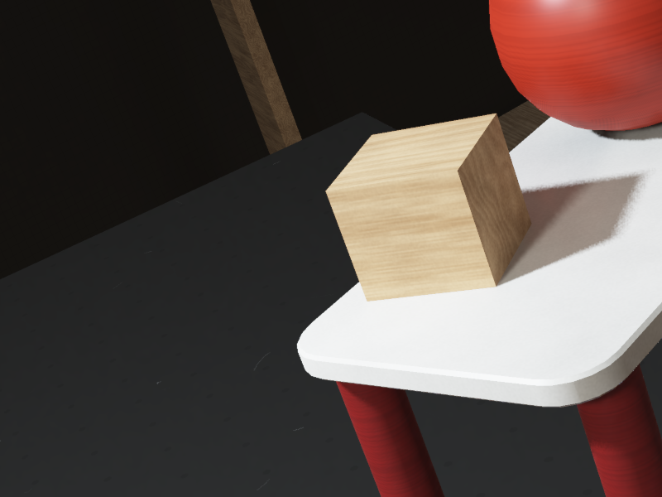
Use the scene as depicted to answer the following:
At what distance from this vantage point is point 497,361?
37.5 centimetres

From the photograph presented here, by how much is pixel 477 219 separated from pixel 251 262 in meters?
0.73

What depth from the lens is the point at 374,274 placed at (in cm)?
42.5

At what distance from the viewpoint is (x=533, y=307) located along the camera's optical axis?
39.4 cm

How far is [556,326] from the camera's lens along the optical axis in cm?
38.0

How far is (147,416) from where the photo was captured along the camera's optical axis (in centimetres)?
95.6

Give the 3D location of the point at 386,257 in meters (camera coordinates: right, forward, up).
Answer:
(0.015, 0.421, -0.002)

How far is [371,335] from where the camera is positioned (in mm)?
411

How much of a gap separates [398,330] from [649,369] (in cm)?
42.7

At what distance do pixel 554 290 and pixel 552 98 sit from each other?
83mm

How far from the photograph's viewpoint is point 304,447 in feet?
2.80

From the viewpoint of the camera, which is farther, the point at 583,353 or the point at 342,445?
the point at 342,445

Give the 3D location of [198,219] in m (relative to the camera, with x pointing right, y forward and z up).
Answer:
(-0.110, 1.246, 0.024)

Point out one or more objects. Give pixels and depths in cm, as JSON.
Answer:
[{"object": "block", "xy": [431, 209], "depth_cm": 40.7}]

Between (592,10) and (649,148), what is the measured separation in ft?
0.17

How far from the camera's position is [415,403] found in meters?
0.85

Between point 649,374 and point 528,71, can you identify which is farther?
point 649,374

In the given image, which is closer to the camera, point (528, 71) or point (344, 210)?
point (344, 210)
